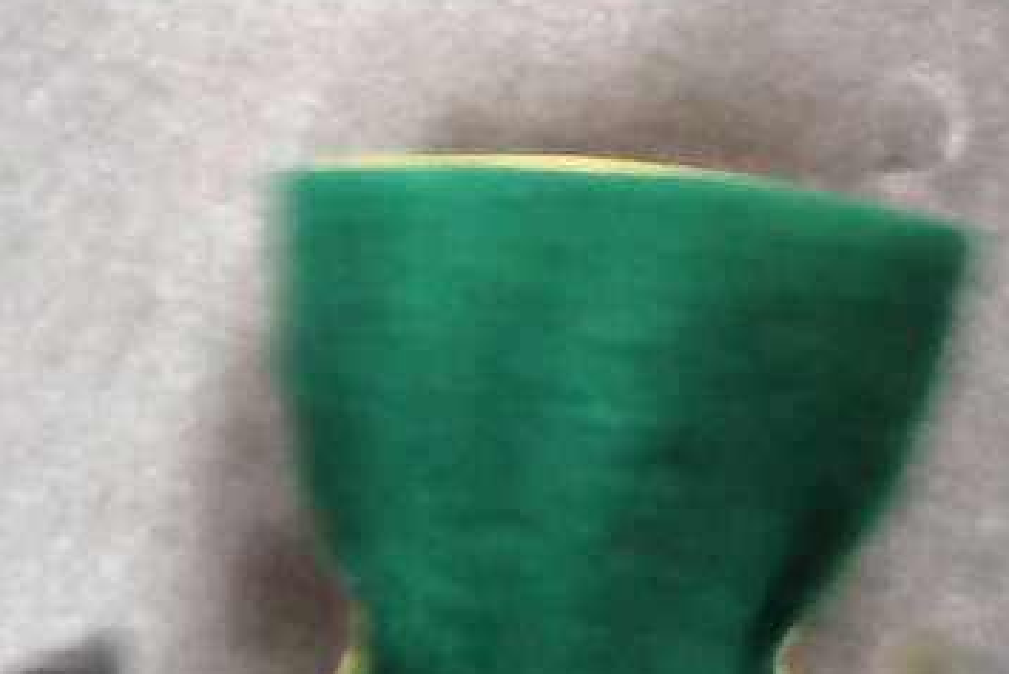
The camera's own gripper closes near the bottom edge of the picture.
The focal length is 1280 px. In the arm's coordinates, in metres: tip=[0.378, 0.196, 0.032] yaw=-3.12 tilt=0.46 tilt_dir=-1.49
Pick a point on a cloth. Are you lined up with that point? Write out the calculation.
Cloth: pixel (598, 476)
Where the gripper would land: (518, 662)
Gap right in the image ≈ 0.007 m
Gap up in the image ≈ 0.019 m
Image right, in the arm's axes = (cos(yaw), sin(yaw)) = (cos(-3.12), sin(-3.12)) = (-1.000, -0.022)
Image up, in the arm's axes = (-sin(yaw), cos(yaw)) = (0.022, -1.000)
Move = gap right × image right + gap up × image up = 0.007 × (-1.000, -0.022) + 0.019 × (0.022, -1.000) = (-0.007, -0.019) m
Goal = tip + move = (0.378, 0.196) + (-0.007, -0.019) = (0.371, 0.177) m
Length of the move = √((-0.007)² + (-0.019)²) = 0.02025 m
Lined up (within 0.02 m)? 0.02025 ≥ 0.02, so no
